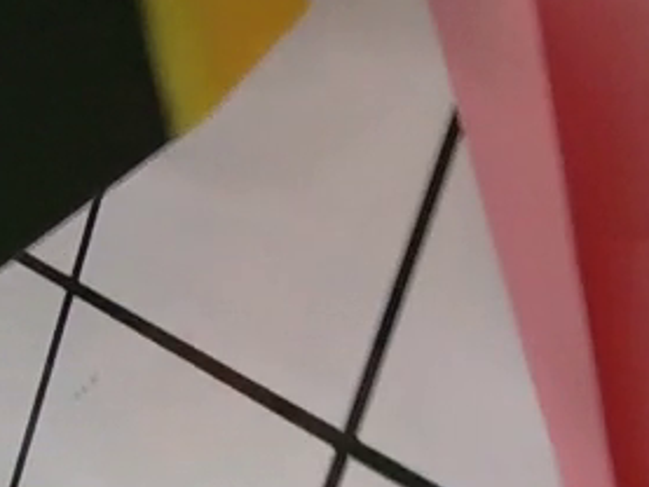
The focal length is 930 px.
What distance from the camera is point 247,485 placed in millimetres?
196

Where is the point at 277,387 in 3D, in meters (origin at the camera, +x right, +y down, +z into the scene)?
(-0.010, 0.031, 0.194)

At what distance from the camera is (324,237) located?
193 mm

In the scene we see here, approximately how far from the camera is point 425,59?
0.184 m

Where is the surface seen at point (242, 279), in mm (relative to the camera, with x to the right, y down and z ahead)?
(-18, 8, 205)

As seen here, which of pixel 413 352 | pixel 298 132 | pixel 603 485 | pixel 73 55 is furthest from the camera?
pixel 298 132

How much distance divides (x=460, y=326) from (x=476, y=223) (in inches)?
0.75

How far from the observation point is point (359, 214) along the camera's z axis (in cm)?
18.8

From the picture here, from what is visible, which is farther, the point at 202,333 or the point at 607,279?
the point at 202,333

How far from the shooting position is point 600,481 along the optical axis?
14.9 centimetres

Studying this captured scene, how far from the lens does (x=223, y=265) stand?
0.210m

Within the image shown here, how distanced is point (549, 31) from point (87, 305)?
13.5 centimetres

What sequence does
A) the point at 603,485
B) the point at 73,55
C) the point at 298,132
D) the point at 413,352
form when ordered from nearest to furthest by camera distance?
the point at 73,55 < the point at 603,485 < the point at 413,352 < the point at 298,132

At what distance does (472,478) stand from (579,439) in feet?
0.070

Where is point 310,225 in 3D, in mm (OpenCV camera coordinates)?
(-3, -3, 196)

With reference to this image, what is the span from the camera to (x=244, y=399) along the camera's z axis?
7.86 inches

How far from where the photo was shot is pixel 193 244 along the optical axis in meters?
0.217

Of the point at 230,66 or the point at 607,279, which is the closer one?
the point at 230,66

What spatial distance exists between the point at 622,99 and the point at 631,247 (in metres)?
0.025

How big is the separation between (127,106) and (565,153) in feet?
0.286

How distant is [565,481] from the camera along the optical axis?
0.153 m

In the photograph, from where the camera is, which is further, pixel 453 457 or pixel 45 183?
pixel 453 457

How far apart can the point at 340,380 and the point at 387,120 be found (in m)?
0.053
